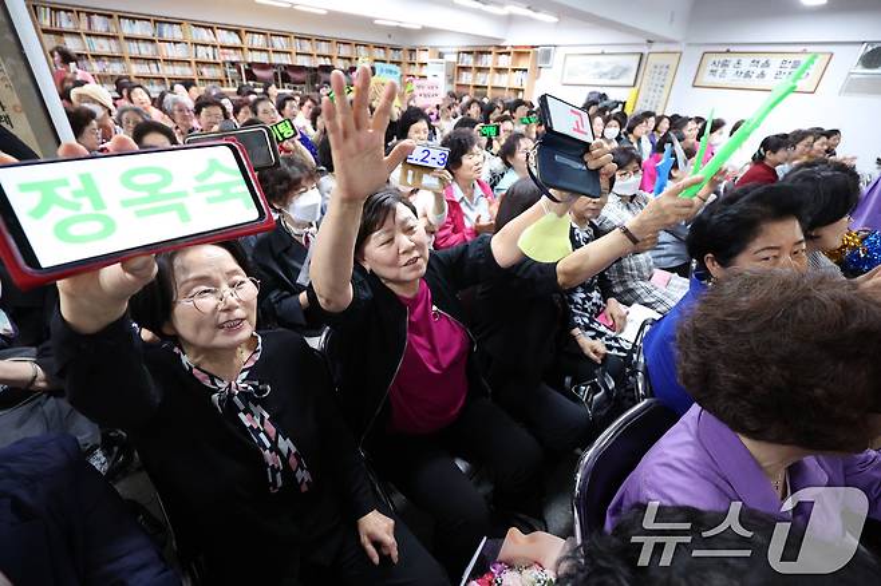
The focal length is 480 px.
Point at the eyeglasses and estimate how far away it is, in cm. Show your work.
Location: (218, 295)
Opposite edges: (176, 301), (259, 285)
Span in the image = √((259 − 176)² + (301 − 285)²) = 85 px
Actual span ≈ 14.4 cm
Distance from the camera = focal length × actual span ÷ span in the image = 480 × 14.4 ÷ 85 = 81.3 cm
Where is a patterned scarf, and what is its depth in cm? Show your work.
Location: (255, 419)
Opposite edges: (177, 347), (307, 490)
Span in the image = √((307 − 177)² + (490 − 347)²) = 193 px
Actual span ≈ 35.8 cm
Distance from the camera = focal length × actual span ÷ span in the image = 480 × 35.8 ÷ 193 = 89.0 cm
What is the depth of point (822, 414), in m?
0.636
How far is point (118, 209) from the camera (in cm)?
51.8
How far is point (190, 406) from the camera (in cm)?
84.3
